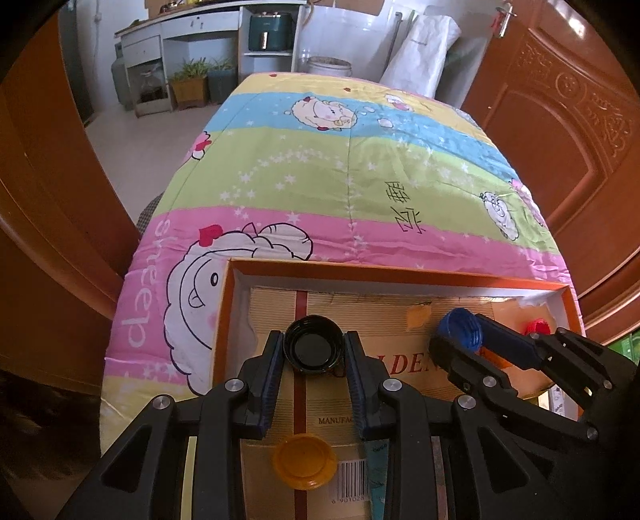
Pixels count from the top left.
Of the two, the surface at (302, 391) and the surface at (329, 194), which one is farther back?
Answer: The surface at (329, 194) is more distant.
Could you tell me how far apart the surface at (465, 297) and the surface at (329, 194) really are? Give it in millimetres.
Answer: Approximately 131 millimetres.
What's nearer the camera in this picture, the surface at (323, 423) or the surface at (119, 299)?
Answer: The closer one is the surface at (323, 423).
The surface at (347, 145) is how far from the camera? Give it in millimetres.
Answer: The camera is 233 millimetres from the surface at (347, 145).
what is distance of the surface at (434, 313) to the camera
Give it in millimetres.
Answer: 148 millimetres.
